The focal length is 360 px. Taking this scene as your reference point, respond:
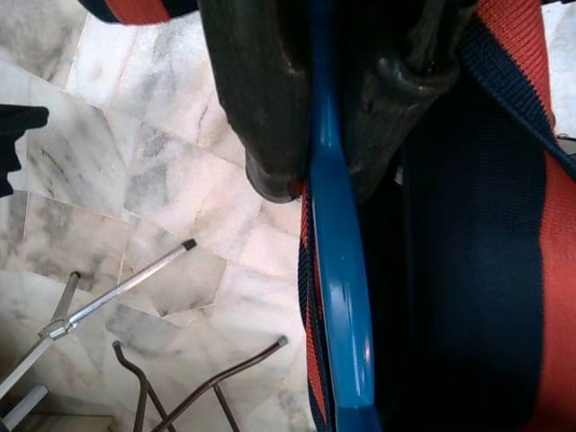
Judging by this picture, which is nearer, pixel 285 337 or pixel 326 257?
pixel 326 257

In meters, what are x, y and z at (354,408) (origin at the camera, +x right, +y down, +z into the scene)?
(0.011, 0.033, 0.064)

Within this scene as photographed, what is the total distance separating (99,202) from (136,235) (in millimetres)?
137

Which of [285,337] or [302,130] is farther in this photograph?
[285,337]

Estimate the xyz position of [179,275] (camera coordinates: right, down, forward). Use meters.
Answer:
(-0.320, 0.156, 1.036)

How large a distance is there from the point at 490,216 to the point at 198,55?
0.81m

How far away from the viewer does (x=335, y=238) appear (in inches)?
2.44

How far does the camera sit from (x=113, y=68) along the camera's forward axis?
0.83 meters

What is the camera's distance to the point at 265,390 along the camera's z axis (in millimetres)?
1155

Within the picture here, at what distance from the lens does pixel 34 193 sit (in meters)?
1.04

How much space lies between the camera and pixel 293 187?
75mm

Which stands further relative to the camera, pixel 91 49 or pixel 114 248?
pixel 114 248

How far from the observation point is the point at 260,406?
1.19 m

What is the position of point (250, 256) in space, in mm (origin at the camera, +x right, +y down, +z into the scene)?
(-105, 94, 959)

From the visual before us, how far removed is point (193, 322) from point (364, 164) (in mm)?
1120

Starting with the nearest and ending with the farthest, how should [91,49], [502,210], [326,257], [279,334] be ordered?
[326,257]
[502,210]
[91,49]
[279,334]

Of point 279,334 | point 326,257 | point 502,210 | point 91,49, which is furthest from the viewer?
point 279,334

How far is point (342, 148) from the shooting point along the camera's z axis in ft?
0.22

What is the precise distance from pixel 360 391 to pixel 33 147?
118.5cm

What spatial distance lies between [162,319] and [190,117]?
64.3 centimetres

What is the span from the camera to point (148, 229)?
3.275 feet

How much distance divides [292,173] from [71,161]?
1087 millimetres

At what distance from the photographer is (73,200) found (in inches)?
40.12
